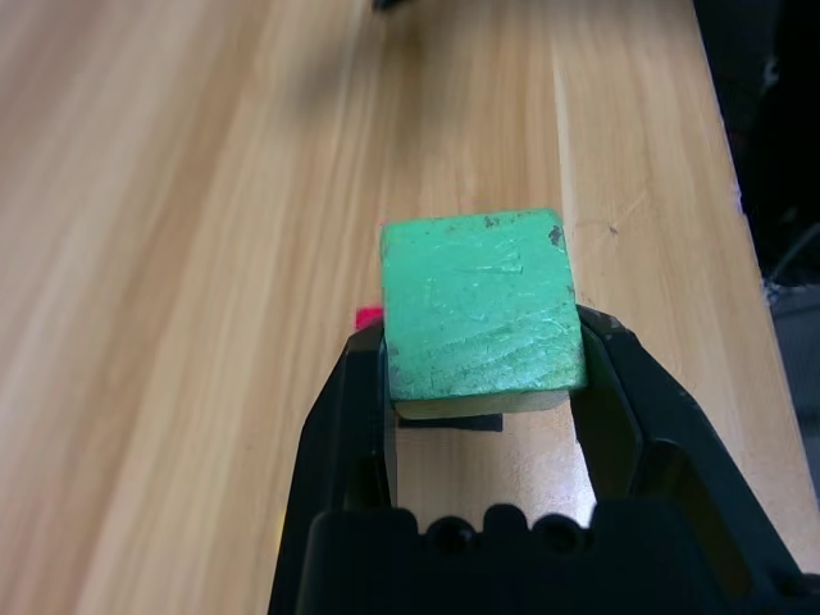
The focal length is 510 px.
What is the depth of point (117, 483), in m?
0.246
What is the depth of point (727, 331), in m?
0.237
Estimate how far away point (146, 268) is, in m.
0.303
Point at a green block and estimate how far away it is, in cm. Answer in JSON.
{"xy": [479, 291], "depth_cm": 11.8}
